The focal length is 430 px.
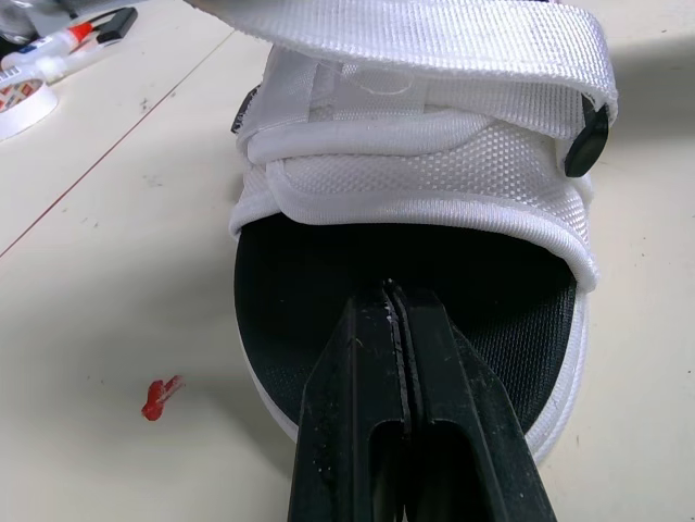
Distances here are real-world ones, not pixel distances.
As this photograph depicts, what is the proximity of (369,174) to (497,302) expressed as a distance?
4.3 cm

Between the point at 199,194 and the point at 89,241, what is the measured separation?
0.177 ft

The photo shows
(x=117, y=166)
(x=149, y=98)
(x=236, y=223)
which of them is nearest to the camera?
(x=236, y=223)

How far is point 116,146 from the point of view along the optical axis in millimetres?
266

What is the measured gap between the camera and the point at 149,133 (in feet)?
0.874

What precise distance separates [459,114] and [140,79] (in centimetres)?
34.7

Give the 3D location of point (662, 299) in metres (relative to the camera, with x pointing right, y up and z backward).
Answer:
(0.081, -0.010, -0.108)

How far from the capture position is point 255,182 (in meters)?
0.117

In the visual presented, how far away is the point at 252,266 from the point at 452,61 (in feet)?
0.241

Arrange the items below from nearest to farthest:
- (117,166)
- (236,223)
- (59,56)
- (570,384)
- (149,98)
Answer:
(570,384)
(236,223)
(117,166)
(149,98)
(59,56)

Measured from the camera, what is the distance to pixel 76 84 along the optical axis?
38.5 centimetres

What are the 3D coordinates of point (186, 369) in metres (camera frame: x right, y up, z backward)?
(-0.049, -0.032, -0.129)

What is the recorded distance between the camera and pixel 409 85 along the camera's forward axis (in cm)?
8.7

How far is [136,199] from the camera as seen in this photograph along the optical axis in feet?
0.691

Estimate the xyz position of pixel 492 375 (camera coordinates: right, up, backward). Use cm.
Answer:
(2.3, -1.8, -6.7)

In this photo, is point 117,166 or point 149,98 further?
point 149,98

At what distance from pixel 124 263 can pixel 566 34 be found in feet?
0.554

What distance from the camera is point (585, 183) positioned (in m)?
0.099

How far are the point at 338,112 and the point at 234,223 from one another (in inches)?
1.94

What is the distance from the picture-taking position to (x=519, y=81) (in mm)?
77

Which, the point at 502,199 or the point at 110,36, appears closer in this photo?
the point at 502,199

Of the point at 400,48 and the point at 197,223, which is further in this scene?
the point at 197,223

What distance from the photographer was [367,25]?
71mm
